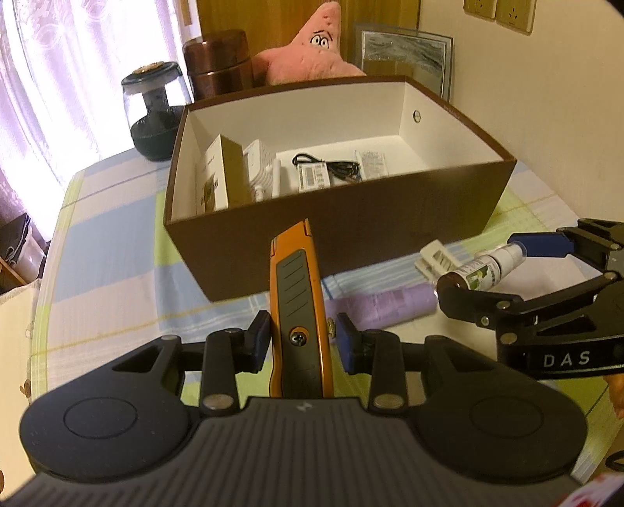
Operator: By how much does the camera's distance to the brown box at column 351, row 234 exceed its distance to the orange knife at column 298, row 296?
Robot: Approx. 0.102 m
Operator: Is the surface at column 310, row 27 less than 0.6 m away from where the picture was taken? True or false?
Robot: True
Operator: which one closer to camera, the surface at column 337, row 311 or the surface at column 142, row 230?
Robot: The surface at column 337, row 311
Operator: Camera-to-white clip at column 435, row 259 range?
Robot: Approx. 0.277 m
Operator: distance camera the purple tube at column 390, row 306
Robot: Approx. 0.250 m
Operator: What depth does the camera see the tabletop at column 105, row 254 at?
Robot: Approx. 0.328 m
